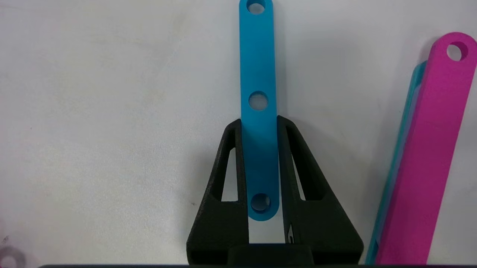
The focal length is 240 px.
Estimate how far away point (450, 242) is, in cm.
12.0
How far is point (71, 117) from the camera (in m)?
0.136
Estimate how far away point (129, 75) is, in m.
0.136
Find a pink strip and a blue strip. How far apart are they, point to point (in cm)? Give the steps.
Pink strip: at (411, 220), depth ≈ 11.0 cm
Blue strip: at (257, 38), depth ≈ 12.3 cm
Gap across the image ≈ 11.2 cm
Depth gap = 12.3 − 11.0 = 1.3 cm
Straight-line distance = √(gap across the image² + depth gap²) = √(11.2² + 1.3²) = 11.3 cm
